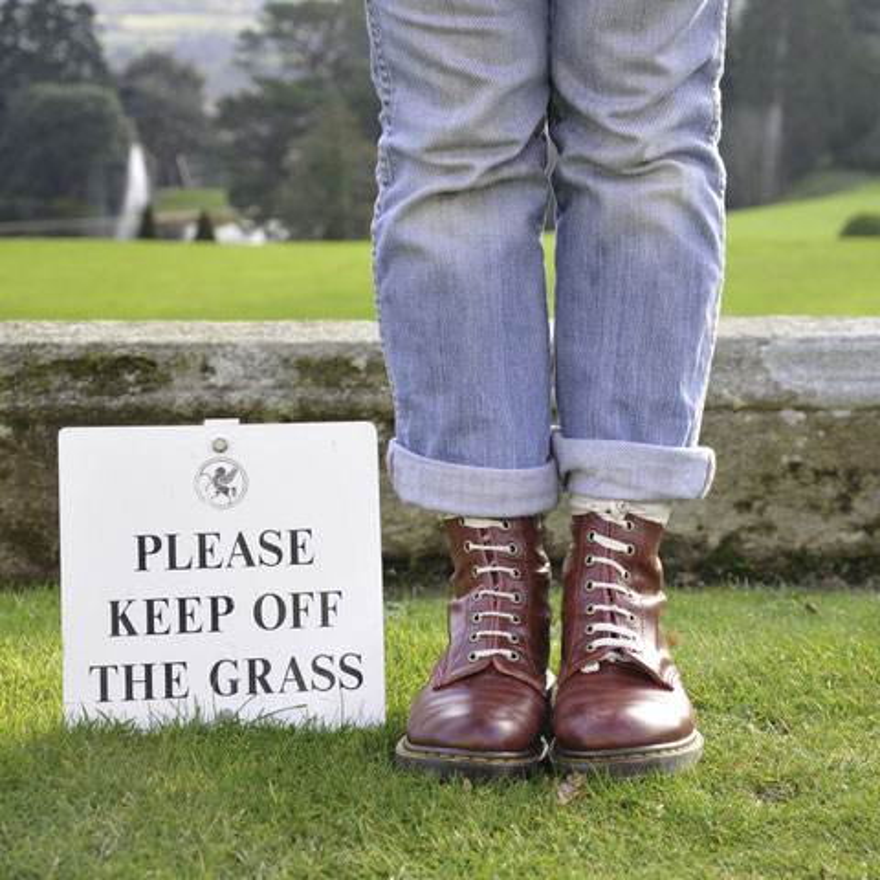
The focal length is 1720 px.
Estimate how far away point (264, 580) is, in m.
1.334
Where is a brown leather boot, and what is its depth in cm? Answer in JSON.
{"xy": [618, 657], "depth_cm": 127.4}
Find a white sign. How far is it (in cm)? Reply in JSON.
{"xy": [220, 574], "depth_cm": 133.1}
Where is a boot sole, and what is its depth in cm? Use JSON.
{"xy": [631, 759], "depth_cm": 121.6}
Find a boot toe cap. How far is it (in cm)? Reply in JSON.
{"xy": [479, 715], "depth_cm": 122.9}
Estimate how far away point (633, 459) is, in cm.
126.5
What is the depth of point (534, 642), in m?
1.303
